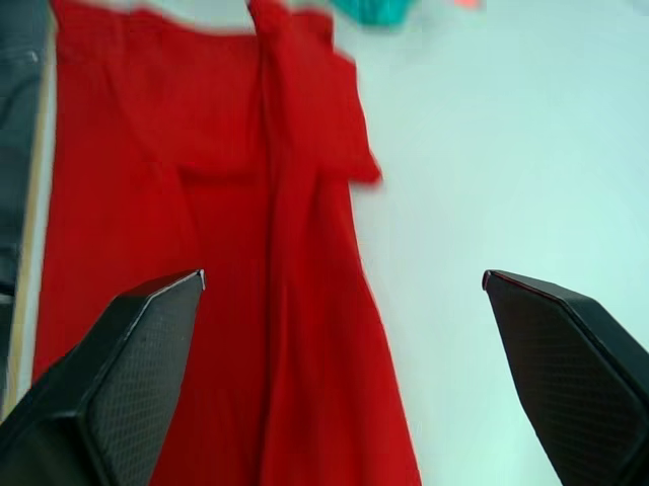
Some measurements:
- Camera distance of the point at x=138, y=395 (m)? Return JSON.
- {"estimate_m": 0.066}
- I want to know how far the point at x=141, y=80 is from the camera. Give it in m. Return JSON.
- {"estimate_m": 0.264}
- What's the 3D distance the point at x=138, y=395 to the point at x=345, y=180 (m)? Return JSON.
- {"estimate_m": 0.203}
